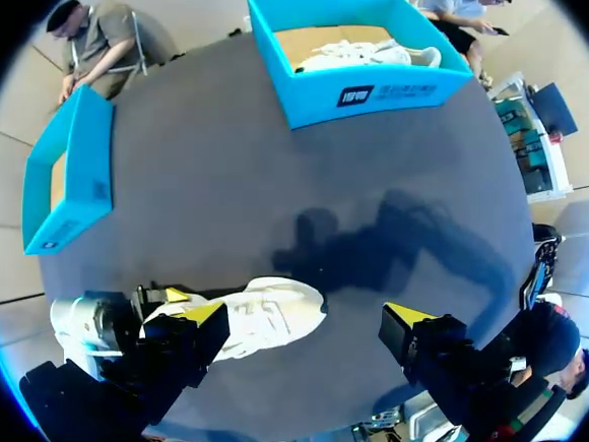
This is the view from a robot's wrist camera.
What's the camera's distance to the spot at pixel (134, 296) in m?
The camera is 0.270 meters from the spot at pixel (134, 296).

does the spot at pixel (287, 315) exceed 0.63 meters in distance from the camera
No.

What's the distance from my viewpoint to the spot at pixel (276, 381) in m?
About 0.323 meters from the camera.

